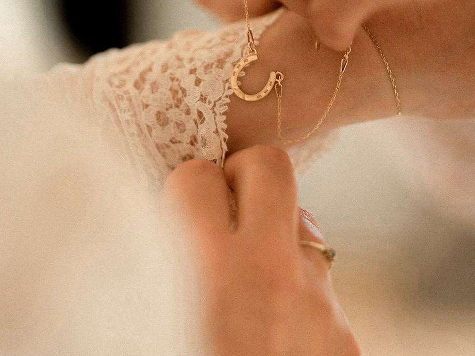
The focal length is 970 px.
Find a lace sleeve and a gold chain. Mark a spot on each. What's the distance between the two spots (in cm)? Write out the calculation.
Lace sleeve: pixel (165, 96), depth ≈ 40.6 cm
Gold chain: pixel (280, 86), depth ≈ 40.7 cm
Difference in the image plane ≈ 4.8 cm
Depth difference = 40.7 − 40.6 = 0.1 cm
Distance = √(difference in the image plane² + depth difference²) = √(4.8² + 0.1²) = 4.8 cm
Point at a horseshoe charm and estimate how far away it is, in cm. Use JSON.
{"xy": [257, 94], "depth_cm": 40.5}
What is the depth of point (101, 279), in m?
0.285
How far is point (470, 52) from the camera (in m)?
0.405
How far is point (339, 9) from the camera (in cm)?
35.1
